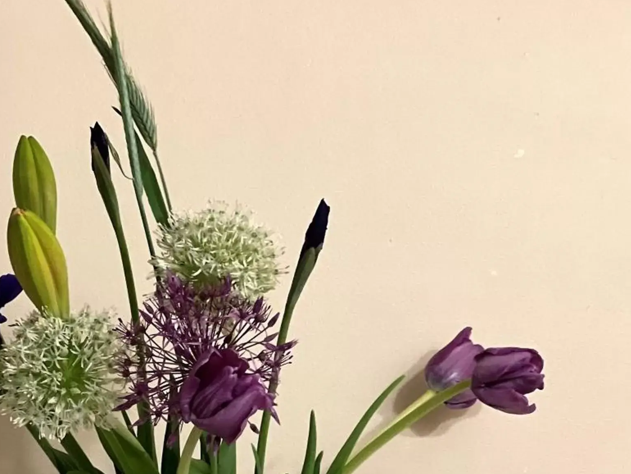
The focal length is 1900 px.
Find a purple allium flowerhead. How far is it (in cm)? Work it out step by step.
Pixel: (192, 344)
Endpoints: (122, 362), (293, 342)
Span in pixels = sqrt((293 - 122)^2 + (362 - 342)^2) = 172 px
Real span ≈ 10.8 cm
Depth = focal length * real span / span in pixels = 1900 * 10.8 / 172 = 119.3 cm
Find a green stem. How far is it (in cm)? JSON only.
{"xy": [266, 426], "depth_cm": 128.6}
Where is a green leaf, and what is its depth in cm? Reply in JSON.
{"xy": [342, 462], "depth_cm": 130.1}
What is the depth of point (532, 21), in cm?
138.2
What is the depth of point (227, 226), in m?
1.185
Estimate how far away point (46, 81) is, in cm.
138.2
